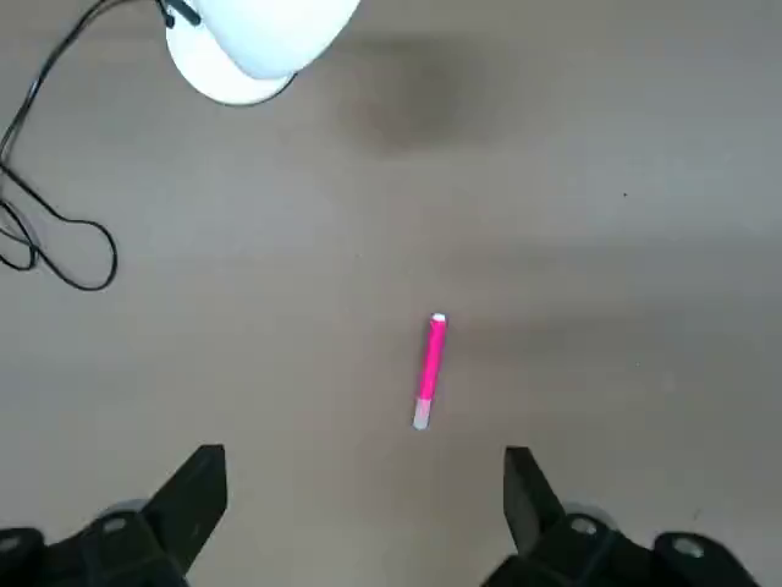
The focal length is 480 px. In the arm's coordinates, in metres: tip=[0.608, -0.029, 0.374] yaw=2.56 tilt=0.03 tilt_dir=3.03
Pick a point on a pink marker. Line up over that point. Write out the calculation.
Pink marker: pixel (438, 324)
Going straight down, the gripper lands at: (381, 308)
Error right in the image ≈ 0.061 m
Error up in the image ≈ -0.016 m
Image right, in the arm's axes = (cos(yaw), sin(yaw)) = (cos(2.56), sin(2.56)) = (-0.836, 0.549)
Image up, in the arm's axes = (-sin(yaw), cos(yaw)) = (-0.549, -0.836)
Move = error right × image right + error up × image up = 0.061 × (-0.836, 0.549) + (-0.016) × (-0.549, -0.836) = (-0.042, 0.047) m
New position = tip + move = (0.608, -0.029) + (-0.042, 0.047) = (0.566, 0.018) m
Distance to move = √((-0.042)² + 0.047²) = 0.063 m
Lined up before moving (within 0.02 m)? 0.063 ≥ 0.02, so no
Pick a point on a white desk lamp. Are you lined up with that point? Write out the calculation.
White desk lamp: pixel (240, 55)
Going straight down, the gripper lands at: (381, 308)
Error right in the image ≈ -0.071 m
Error up in the image ≈ 0.168 m
Image right, in the arm's axes = (cos(yaw), sin(yaw)) = (cos(2.56), sin(2.56)) = (-0.836, 0.549)
Image up, in the arm's axes = (-sin(yaw), cos(yaw)) = (-0.549, -0.836)
Move = error right × image right + error up × image up = -0.071 × (-0.836, 0.549) + 0.168 × (-0.549, -0.836) = (-0.033, -0.179) m
New position = tip + move = (0.608, -0.029) + (-0.033, -0.179) = (0.575, -0.208) m
Distance to move = √((-0.033)² + (-0.179)²) = 0.182 m
Lined up (within 0.02 m)? 0.182 ≥ 0.02, so no
